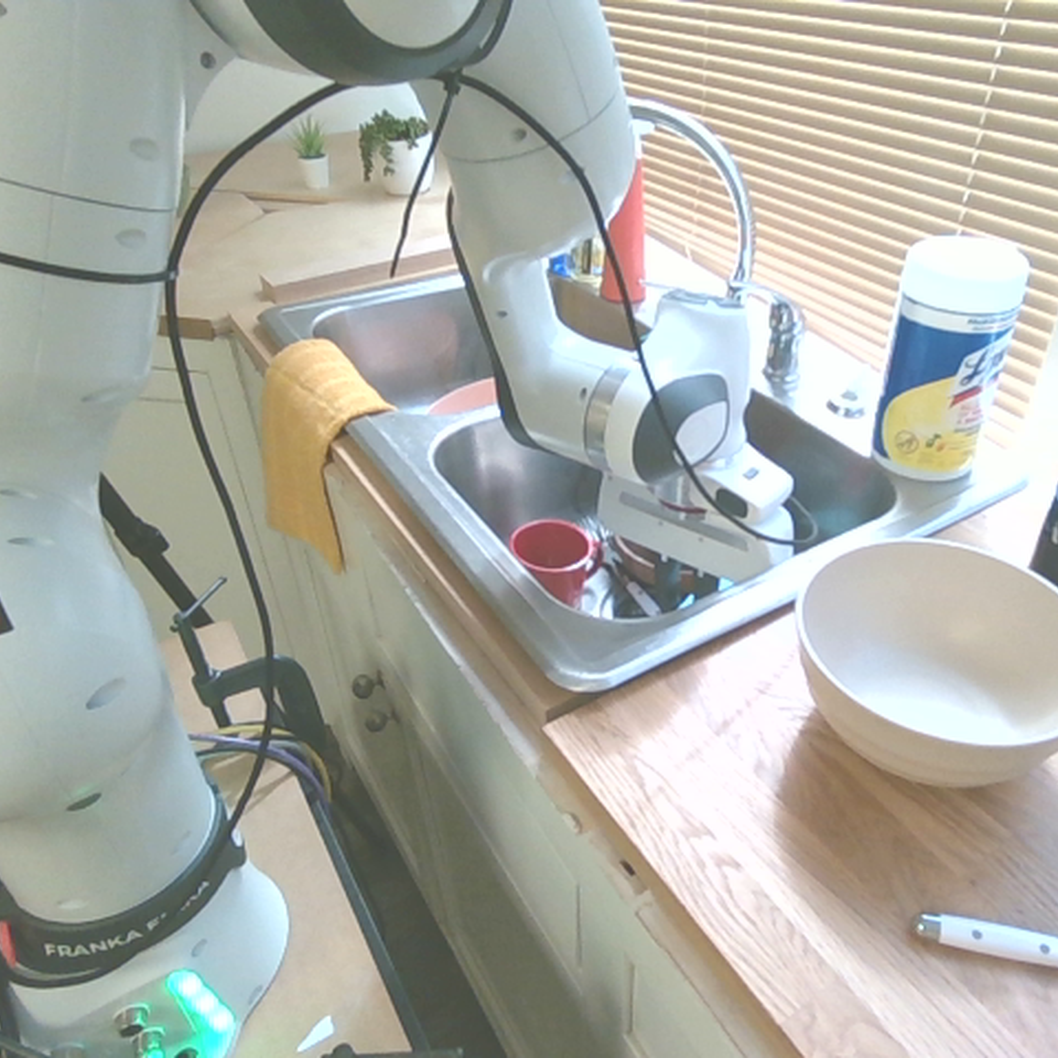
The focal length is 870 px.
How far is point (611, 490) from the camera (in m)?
0.838
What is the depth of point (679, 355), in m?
0.652
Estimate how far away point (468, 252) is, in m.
0.569
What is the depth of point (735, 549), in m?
0.772
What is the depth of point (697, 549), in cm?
80.1
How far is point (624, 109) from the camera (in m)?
0.472
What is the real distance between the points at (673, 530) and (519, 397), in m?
0.208
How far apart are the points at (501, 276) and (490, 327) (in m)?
0.055
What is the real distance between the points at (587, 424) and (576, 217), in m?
0.191
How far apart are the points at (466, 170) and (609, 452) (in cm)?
23.8
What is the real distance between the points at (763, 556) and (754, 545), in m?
0.013
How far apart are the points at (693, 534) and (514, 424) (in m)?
0.200
